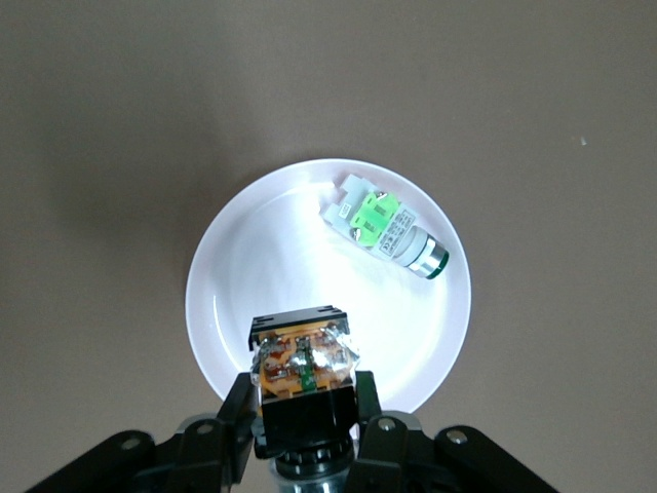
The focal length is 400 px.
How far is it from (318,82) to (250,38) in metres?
0.049

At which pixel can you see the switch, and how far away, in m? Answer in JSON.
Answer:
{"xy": [303, 368], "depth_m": 0.133}

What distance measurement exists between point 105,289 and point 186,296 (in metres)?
0.052

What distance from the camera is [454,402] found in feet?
0.951

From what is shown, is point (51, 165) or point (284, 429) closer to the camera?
point (284, 429)

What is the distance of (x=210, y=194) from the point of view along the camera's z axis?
0.813ft

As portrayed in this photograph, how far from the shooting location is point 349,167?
0.806ft

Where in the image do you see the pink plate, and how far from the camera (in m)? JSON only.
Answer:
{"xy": [258, 267], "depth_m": 0.253}

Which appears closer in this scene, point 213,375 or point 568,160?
point 213,375

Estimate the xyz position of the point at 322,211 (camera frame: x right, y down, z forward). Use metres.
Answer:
(-0.005, -0.024, 0.253)

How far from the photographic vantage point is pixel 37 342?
239 millimetres

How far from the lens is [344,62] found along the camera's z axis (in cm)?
25.3

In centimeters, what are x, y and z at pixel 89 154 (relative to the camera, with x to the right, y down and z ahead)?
(-14.3, -5.6, 23.4)

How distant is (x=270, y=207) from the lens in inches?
9.76

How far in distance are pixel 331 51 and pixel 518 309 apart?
0.223 metres

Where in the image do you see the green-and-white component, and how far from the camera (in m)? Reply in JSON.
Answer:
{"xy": [385, 227], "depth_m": 0.240}

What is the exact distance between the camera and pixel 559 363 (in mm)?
301

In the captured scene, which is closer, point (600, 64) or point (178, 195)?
point (178, 195)

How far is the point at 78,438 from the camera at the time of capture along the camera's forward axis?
249 mm

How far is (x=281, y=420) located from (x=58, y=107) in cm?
22.3
